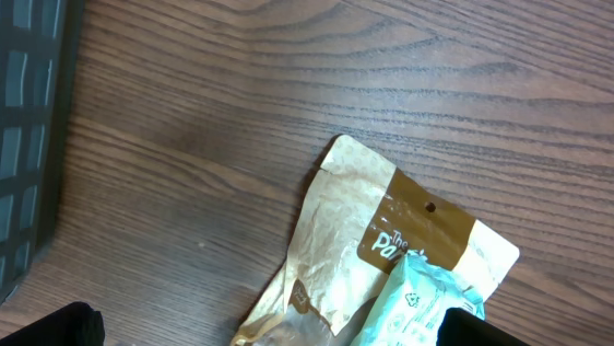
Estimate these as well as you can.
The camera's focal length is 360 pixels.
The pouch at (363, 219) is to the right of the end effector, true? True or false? True.
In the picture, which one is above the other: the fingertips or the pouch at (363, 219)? The pouch at (363, 219).
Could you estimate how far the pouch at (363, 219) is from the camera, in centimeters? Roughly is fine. 22 cm.
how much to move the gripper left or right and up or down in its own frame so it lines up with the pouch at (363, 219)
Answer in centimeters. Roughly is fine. Right: 6 cm / down: 4 cm.
